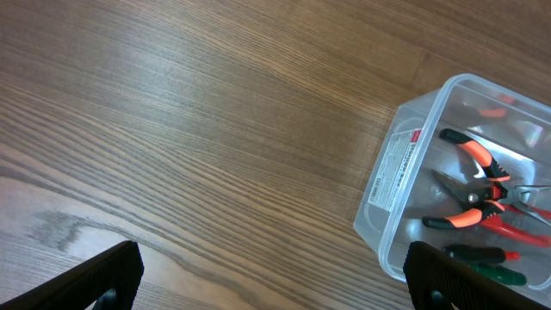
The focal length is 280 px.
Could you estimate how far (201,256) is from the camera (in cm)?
31.6

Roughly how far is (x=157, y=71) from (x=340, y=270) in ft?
1.01

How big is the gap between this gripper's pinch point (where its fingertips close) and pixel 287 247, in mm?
241

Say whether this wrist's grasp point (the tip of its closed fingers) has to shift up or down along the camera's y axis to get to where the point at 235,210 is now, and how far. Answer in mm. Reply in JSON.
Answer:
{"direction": "down", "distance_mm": 28}

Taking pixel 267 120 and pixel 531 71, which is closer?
pixel 267 120

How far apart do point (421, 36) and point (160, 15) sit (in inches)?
11.80

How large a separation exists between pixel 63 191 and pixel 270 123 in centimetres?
23.8

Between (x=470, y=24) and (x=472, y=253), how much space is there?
0.28 meters

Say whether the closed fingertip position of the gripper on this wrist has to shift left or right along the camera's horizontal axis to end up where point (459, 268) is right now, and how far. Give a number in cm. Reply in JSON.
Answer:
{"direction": "right", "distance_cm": 4.8}

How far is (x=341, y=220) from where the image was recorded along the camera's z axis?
0.33 m

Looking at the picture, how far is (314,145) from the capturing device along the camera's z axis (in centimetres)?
32.2

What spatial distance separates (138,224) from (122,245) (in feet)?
0.82

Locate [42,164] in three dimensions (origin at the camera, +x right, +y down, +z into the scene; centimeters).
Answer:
(-25.1, 0.8, 29.8)

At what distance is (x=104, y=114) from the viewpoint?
30.1 cm

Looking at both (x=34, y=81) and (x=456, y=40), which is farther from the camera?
(x=456, y=40)

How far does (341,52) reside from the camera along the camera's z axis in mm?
321

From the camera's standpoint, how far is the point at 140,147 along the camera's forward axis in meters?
0.31

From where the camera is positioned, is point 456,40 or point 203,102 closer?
point 203,102

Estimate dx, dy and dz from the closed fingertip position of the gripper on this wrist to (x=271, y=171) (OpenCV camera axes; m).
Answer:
(-0.004, -0.016, 0.224)

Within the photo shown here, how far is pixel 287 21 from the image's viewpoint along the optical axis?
1.032ft

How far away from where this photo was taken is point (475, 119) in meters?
0.34

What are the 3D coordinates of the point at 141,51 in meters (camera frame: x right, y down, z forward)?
(-0.146, -0.114, 0.302)

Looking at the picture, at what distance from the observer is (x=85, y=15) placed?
0.30 m

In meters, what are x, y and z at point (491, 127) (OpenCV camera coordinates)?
(0.265, -0.035, 0.340)

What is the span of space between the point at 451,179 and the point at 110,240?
15.87 inches
